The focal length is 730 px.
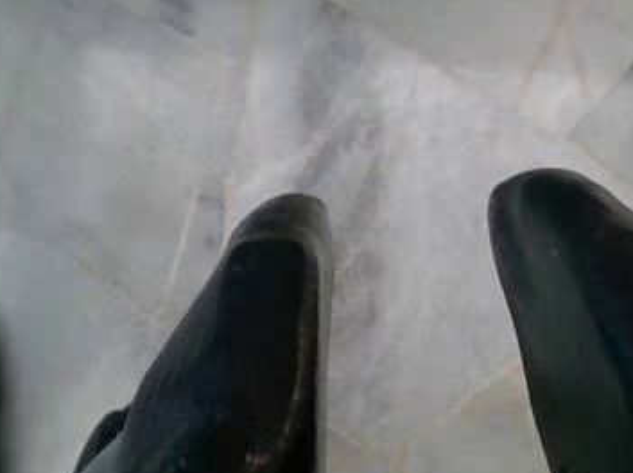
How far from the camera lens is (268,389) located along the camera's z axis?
58mm

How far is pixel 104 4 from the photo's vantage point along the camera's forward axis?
66.7cm

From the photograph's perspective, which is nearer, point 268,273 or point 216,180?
point 268,273

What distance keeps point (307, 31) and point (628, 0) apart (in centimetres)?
29.8

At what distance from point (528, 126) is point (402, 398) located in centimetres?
27.0

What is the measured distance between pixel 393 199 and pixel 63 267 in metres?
0.307

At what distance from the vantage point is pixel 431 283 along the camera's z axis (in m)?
0.658

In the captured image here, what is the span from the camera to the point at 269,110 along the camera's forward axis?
2.170 ft

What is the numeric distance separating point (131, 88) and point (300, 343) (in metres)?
0.642

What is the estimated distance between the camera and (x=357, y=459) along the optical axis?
0.660 m

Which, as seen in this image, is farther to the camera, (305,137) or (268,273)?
(305,137)

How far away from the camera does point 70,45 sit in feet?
2.190

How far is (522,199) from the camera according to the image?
0.288 ft

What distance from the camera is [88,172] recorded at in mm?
665

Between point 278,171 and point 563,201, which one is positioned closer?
point 563,201

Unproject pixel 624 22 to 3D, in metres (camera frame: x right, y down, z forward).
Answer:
(0.285, -0.198, 0.660)

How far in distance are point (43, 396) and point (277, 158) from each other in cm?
30.1

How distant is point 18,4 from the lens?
2.201ft

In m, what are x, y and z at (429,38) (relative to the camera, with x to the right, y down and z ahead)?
(0.104, -0.183, 0.660)

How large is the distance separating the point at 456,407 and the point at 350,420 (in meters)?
0.094

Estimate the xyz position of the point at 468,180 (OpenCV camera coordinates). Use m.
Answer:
(0.138, -0.052, 0.658)
